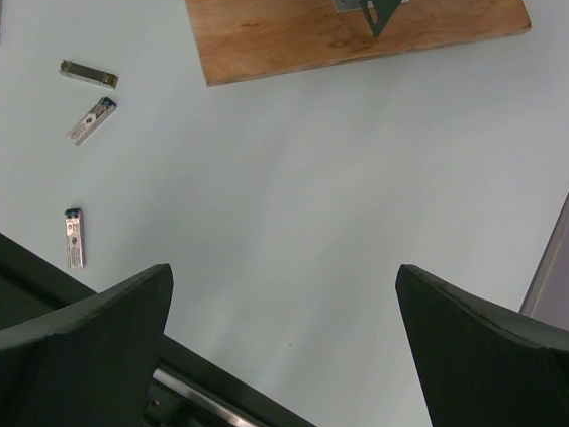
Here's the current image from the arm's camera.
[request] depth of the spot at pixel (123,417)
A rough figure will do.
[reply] ~11 centimeters
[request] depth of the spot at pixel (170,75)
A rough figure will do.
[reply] ~44 centimeters
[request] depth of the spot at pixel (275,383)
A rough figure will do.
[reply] ~41 centimeters
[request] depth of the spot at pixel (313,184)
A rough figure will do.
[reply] ~45 centimeters
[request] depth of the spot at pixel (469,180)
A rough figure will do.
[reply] ~48 centimeters
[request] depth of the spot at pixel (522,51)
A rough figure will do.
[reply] ~52 centimeters
